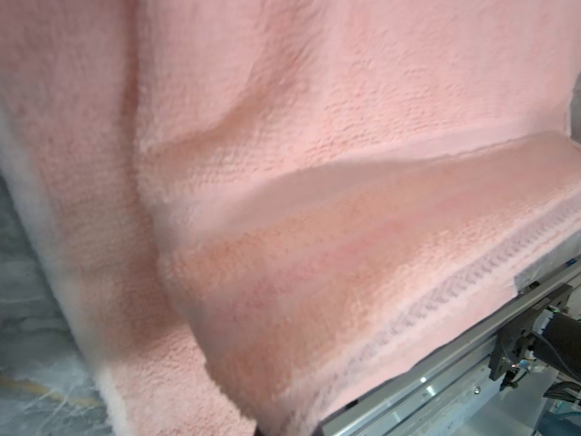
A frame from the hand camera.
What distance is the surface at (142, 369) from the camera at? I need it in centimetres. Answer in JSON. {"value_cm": 11.2}
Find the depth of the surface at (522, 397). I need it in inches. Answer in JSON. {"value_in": 19.8}
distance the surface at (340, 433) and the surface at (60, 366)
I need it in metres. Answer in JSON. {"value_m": 0.188}
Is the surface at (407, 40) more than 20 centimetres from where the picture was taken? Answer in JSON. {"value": false}
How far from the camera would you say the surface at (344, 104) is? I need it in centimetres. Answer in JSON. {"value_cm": 9.9}
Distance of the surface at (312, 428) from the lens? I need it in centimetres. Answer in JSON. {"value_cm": 7.0}
